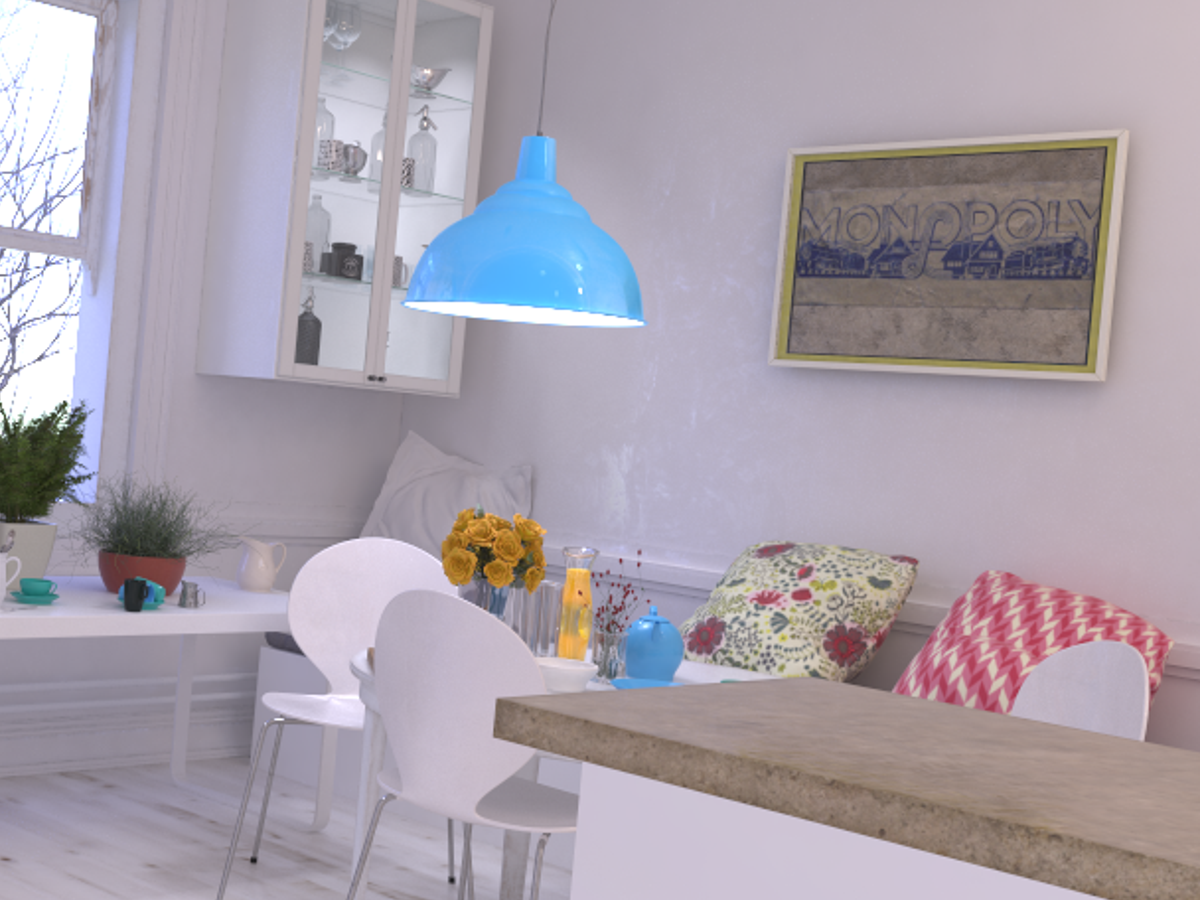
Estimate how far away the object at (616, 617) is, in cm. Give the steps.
Edges: (620, 557), (617, 677)
Real size: about 25.4 cm
Size in the image = sqrt((620 - 617)^2 + (677 - 557)^2) = 120 px
Focal length: about 1750 px
Distance = focal length * real size / size in the image = 1750 * 25.4 / 120 = 370.4 cm
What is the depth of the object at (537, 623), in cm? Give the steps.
Edges: (543, 580), (543, 658)
Real size: about 17.2 cm
Size in the image = 658 - 580 = 78 px
Distance = focal length * real size / size in the image = 1750 * 17.2 / 78 = 385.9 cm
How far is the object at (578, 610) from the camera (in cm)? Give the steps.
Edges: (581, 546), (572, 660)
Real size: about 25.7 cm
Size in the image = sqrt((581 - 572)^2 + (660 - 546)^2) = 114 px
Distance = focal length * real size / size in the image = 1750 * 25.7 / 114 = 394.5 cm
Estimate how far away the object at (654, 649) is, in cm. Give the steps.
Edges: (653, 605), (653, 681)
Real size: about 16.9 cm
Size in the image = 681 - 605 = 76 px
Distance = focal length * real size / size in the image = 1750 * 16.9 / 76 = 389.1 cm
